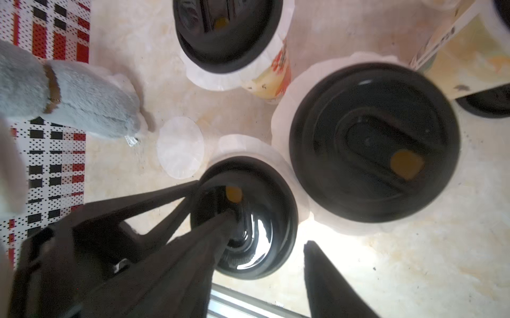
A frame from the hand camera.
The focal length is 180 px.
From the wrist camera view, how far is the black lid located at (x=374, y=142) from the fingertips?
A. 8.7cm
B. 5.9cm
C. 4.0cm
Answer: A
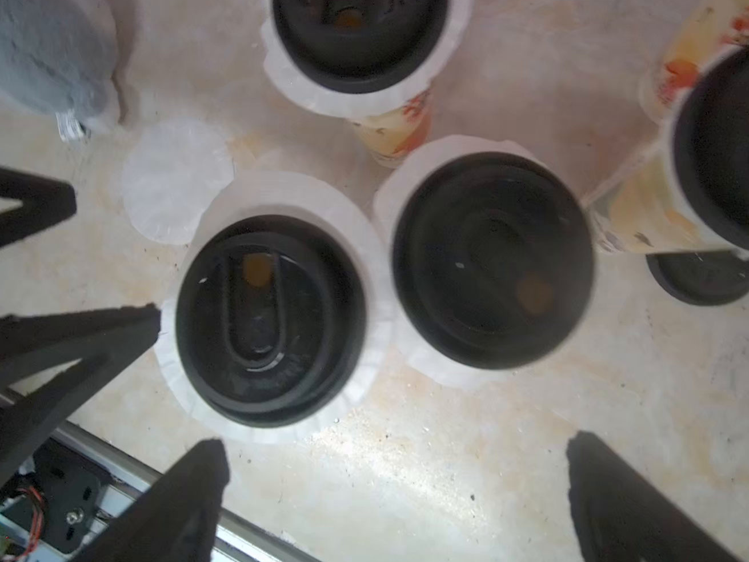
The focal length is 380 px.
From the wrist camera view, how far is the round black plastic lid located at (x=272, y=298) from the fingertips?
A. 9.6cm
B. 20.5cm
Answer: A
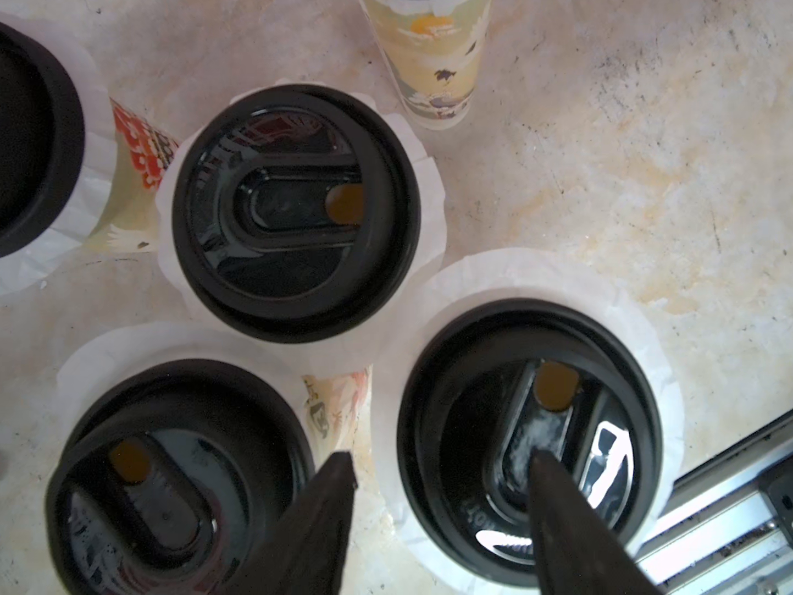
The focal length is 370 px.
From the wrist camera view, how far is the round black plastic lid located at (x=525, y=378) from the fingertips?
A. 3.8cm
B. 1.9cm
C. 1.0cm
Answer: A
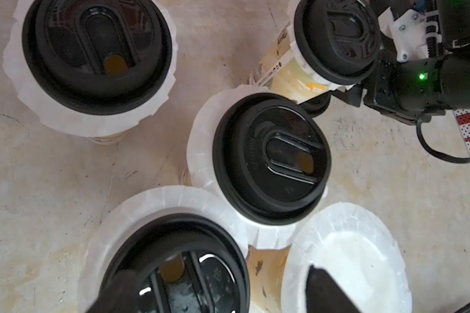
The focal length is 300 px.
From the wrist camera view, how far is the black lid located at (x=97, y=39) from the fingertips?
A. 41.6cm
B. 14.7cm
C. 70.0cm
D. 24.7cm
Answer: B
